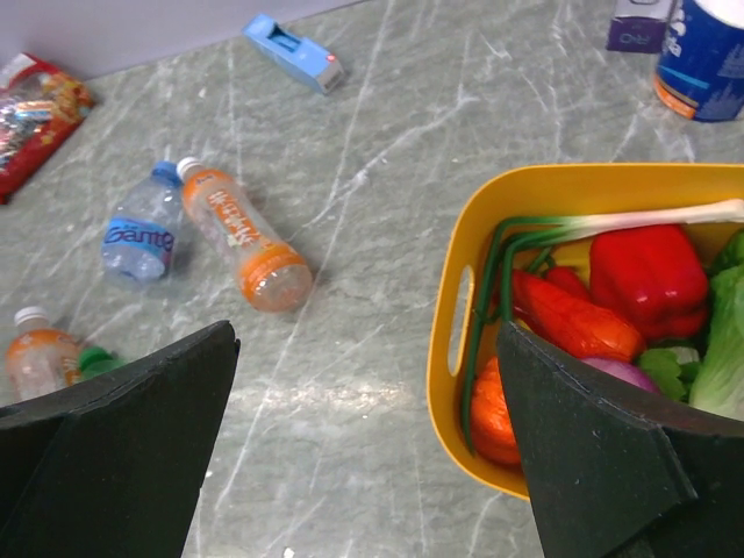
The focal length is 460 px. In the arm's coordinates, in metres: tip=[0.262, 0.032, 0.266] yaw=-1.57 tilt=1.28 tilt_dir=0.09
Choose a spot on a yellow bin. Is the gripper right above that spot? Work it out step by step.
Yellow bin: pixel (556, 188)
Going straight down, the gripper lands at: (454, 401)
Gap right in the image ≈ 0.083 m
Gap up in the image ≈ 0.139 m
Image right, in the arm's axes = (cos(yaw), sin(yaw)) = (cos(-1.57), sin(-1.57)) = (0.001, -1.000)
Image up, in the arm's axes = (-sin(yaw), cos(yaw)) = (1.000, 0.001)
Move = gap right × image right + gap up × image up = 0.083 × (0.001, -1.000) + 0.139 × (1.000, 0.001) = (0.139, -0.083) m
Goal = tip + move = (0.262, 0.032) + (0.139, -0.083) = (0.401, -0.051) m
Distance to move = √(0.139² + (-0.083)²) = 0.162 m
Lined up (within 0.02 m)? 0.162 ≥ 0.02, so no
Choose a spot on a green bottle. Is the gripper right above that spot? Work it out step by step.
Green bottle: pixel (97, 360)
Going straight down, the gripper lands at: (454, 401)
Gap right in the image ≈ -0.383 m
Gap up in the image ≈ 0.060 m
Image right, in the arm's axes = (cos(yaw), sin(yaw)) = (cos(-1.57), sin(-1.57)) = (0.001, -1.000)
Image up, in the arm's axes = (-sin(yaw), cos(yaw)) = (1.000, 0.001)
Move = gap right × image right + gap up × image up = -0.383 × (0.001, -1.000) + 0.060 × (1.000, 0.001) = (0.060, 0.383) m
Goal = tip + move = (0.262, 0.032) + (0.060, 0.383) = (0.322, 0.415) m
Distance to move = √(0.060² + 0.383²) = 0.388 m
Lined up (within 0.02 m)? 0.388 ≥ 0.02, so no
